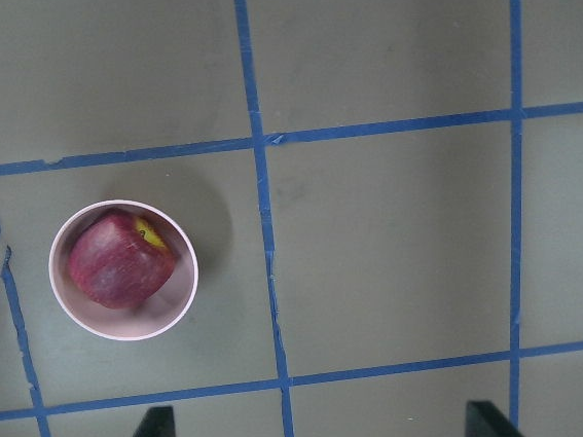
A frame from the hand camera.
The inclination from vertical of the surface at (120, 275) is 80 degrees.
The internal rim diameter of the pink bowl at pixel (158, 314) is 11.2 cm.
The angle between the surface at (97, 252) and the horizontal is 24 degrees.
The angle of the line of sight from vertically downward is 11 degrees.
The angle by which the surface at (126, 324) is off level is 57 degrees.
